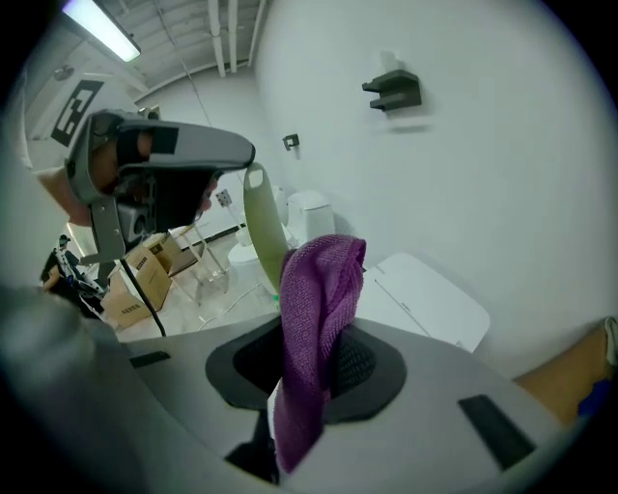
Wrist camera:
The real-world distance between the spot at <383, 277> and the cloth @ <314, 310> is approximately 0.49m.
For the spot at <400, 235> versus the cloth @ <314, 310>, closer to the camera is the cloth @ <314, 310>.
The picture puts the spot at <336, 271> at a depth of 0.08m.
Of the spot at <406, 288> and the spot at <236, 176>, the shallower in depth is the spot at <406, 288>.
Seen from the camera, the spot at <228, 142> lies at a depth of 0.09m.
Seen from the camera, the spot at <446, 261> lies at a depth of 0.44m.
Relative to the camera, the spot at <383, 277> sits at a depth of 0.48m.
